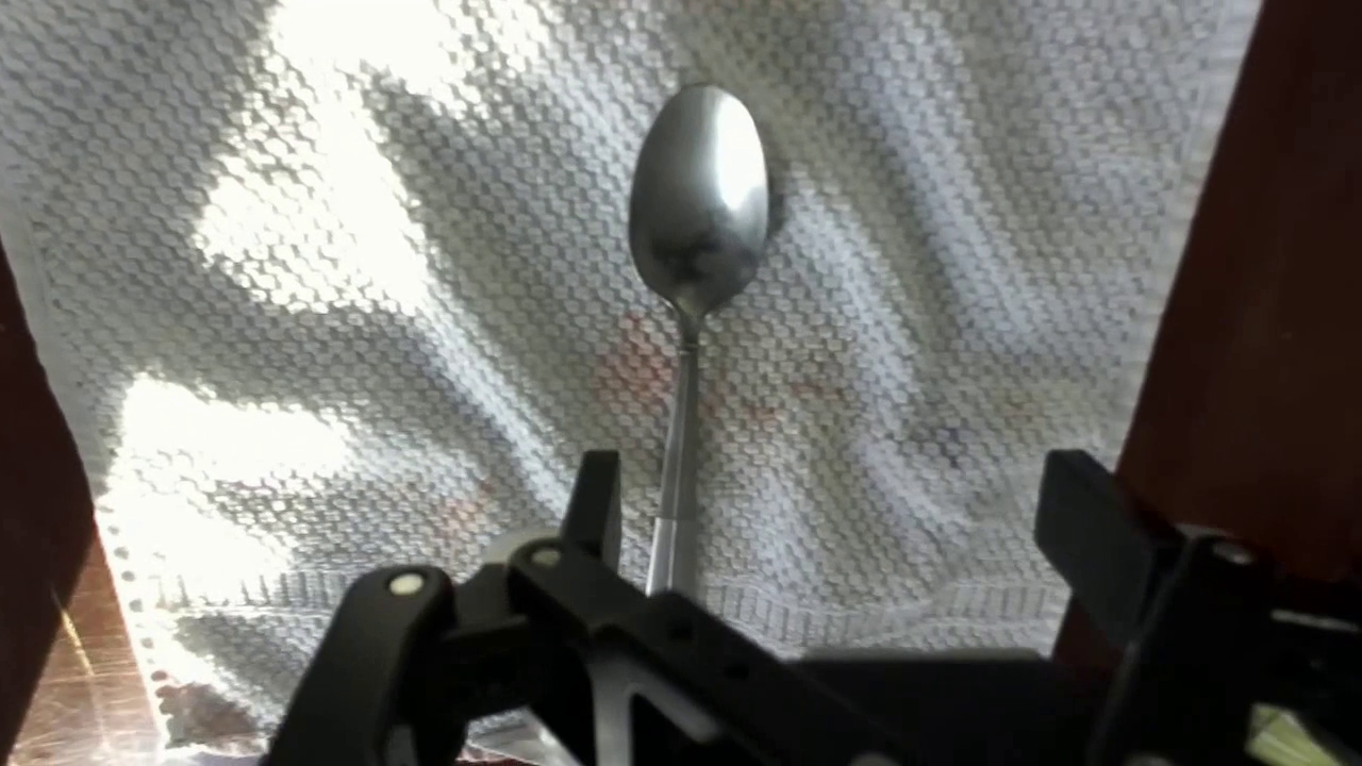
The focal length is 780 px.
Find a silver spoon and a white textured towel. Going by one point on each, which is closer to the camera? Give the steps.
Silver spoon: at (697, 202), depth ≈ 18.4 cm
White textured towel: at (904, 351), depth ≈ 20.9 cm
Compare the depths: 18.4 < 20.9
Answer: silver spoon
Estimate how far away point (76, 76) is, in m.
0.17
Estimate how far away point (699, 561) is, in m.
0.23
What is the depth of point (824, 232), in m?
0.19
